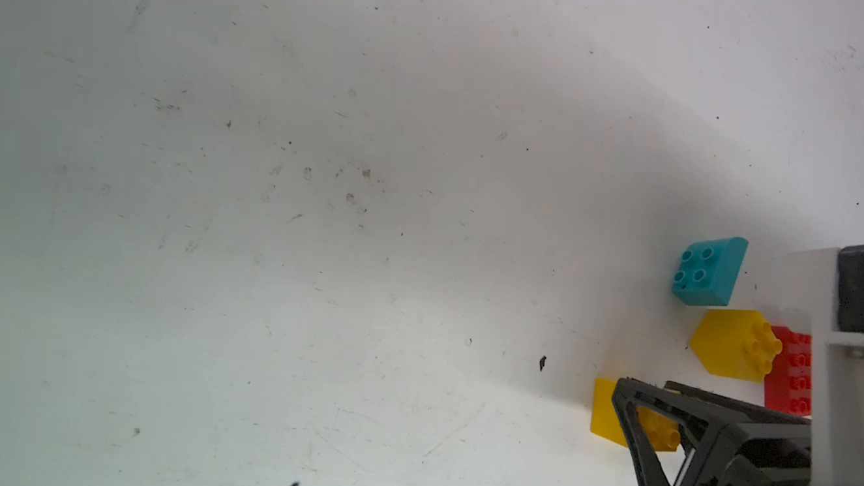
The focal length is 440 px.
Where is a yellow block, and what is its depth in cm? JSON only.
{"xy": [737, 346], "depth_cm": 28.4}
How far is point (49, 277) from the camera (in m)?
0.168
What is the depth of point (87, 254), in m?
0.174
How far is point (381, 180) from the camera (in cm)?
22.6
